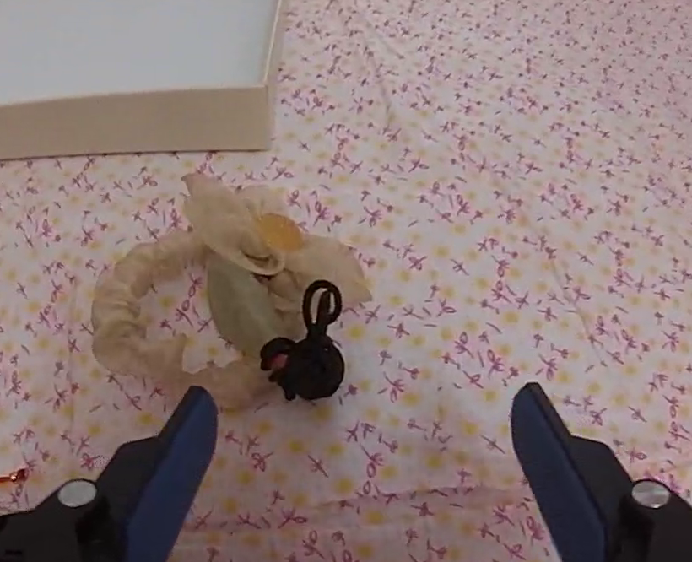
How far away from the viewer does pixel (x=80, y=215) sit?
0.190 m.
Find the real distance, not the image one, between the cream fabric headband at (x=158, y=313) and the shallow white tray at (x=39, y=137).
I'd say 0.105 m.
Report the depth value at the cream fabric headband at (x=158, y=313).
Close to 0.170 m.
In this image, which is closer: pixel (x=51, y=324) or the shallow white tray at (x=39, y=137)?
Pixel (x=51, y=324), by the look of it.
Which of these is closer to the viewer: pixel (x=347, y=324) or pixel (x=75, y=171)?
Pixel (x=347, y=324), it seems.
Tell me the distance between pixel (x=51, y=324) and pixel (x=343, y=256).
Just about 0.108 m.
